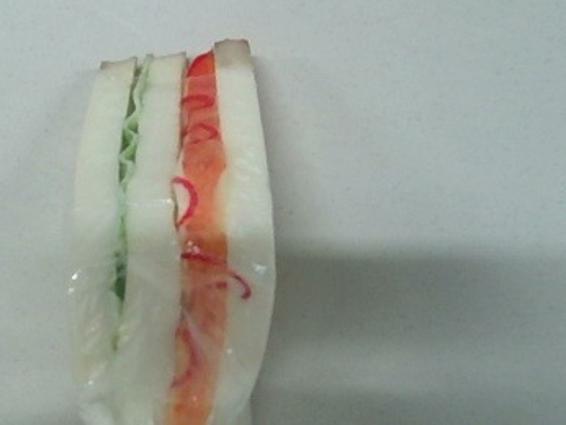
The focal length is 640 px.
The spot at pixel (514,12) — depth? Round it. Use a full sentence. The spot at pixel (514,12) has a depth from the camera of 0.22 m.
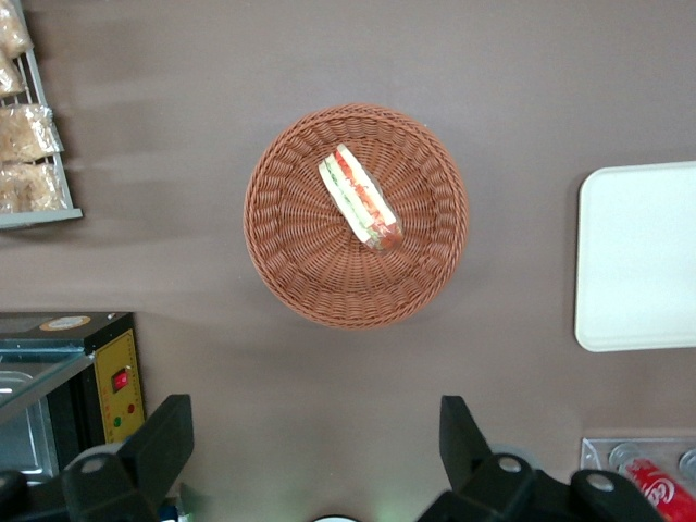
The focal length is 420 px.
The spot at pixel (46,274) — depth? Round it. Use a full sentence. The spot at pixel (46,274) has a depth from the camera of 0.64 m.
